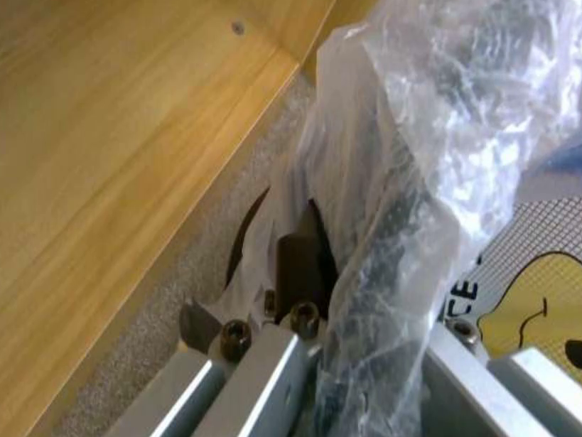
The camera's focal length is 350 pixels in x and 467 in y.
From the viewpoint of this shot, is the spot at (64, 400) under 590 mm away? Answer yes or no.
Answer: yes
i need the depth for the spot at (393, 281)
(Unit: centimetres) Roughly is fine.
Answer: Maybe 9 cm.
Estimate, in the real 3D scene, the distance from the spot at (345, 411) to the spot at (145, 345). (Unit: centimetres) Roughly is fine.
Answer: approx 31 cm
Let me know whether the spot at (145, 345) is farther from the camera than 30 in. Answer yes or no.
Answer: no
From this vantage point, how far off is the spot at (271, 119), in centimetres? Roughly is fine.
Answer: About 45 cm from the camera.
